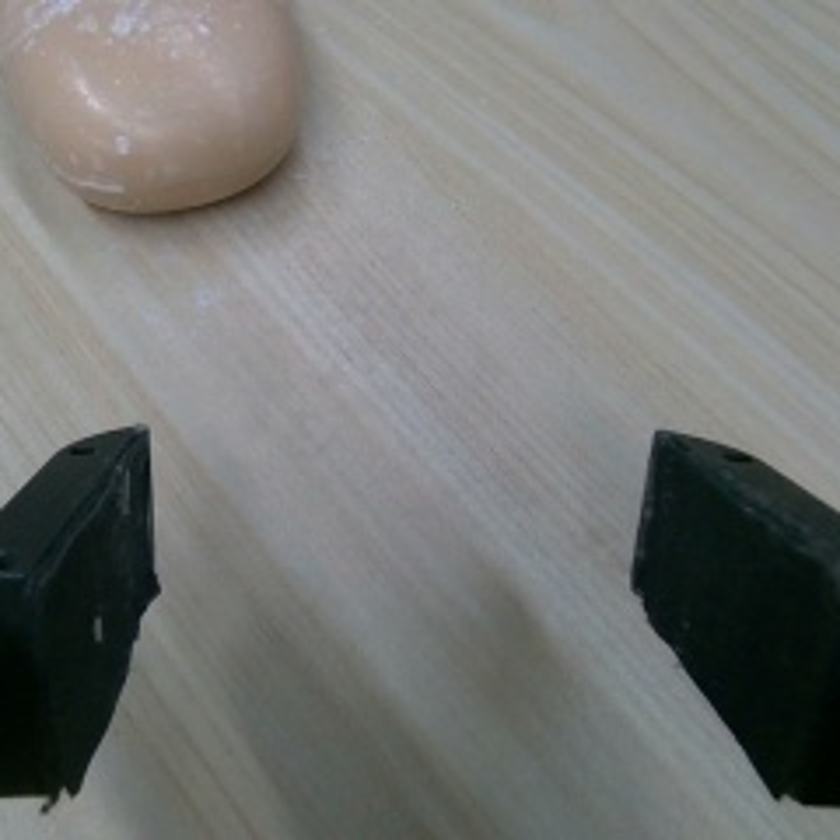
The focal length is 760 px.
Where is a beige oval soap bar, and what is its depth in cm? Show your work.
Position in the image: (155, 82)
Opposite edges: (19, 106), (299, 106)
Apparent size = 299 − 19 = 280 px
Real size ≈ 5.2 cm
Distance = focal length × real size / apparent size = 760 × 5.2 / 280 = 14.1 cm
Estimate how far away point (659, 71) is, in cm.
17.5
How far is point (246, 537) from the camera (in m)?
0.129
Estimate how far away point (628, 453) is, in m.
0.139
